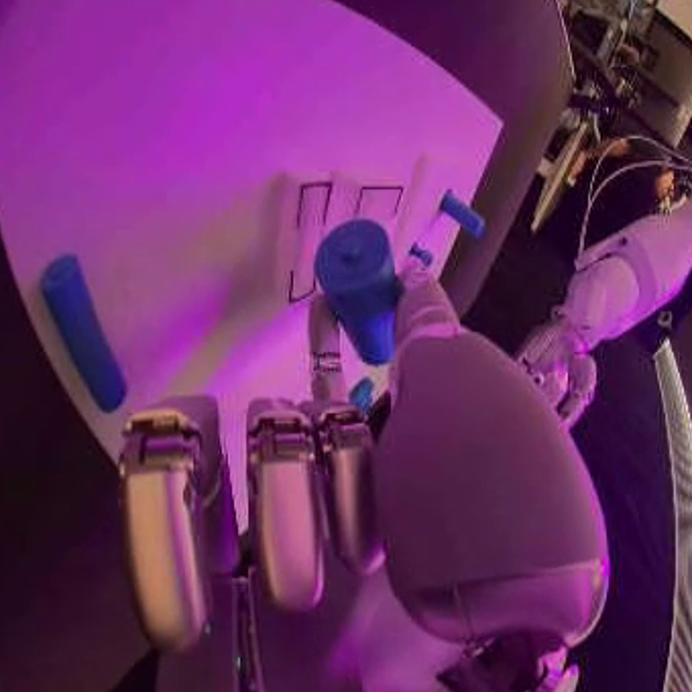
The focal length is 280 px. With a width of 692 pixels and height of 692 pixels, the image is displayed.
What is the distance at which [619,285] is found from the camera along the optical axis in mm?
257

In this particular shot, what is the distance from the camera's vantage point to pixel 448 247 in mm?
330

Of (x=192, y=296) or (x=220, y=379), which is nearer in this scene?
(x=192, y=296)

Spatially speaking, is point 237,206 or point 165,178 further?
point 237,206

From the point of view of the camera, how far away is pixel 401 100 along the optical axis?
0.139 meters

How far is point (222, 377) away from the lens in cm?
15.7

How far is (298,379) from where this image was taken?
0.227m

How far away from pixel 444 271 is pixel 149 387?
0.369m

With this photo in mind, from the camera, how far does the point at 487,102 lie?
7.85 inches

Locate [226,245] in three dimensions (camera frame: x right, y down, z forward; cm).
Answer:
(-5.4, -3.7, 11.7)

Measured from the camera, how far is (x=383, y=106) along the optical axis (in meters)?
0.133

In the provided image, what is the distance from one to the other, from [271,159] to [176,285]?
59 mm

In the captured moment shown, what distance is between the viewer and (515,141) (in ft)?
1.006

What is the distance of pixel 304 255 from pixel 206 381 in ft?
0.259

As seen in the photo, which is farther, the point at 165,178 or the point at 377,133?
the point at 377,133

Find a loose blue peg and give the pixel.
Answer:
(84, 328)

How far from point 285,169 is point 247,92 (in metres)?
0.036

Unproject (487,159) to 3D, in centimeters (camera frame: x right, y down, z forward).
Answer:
(16.1, -18.2, 27.0)
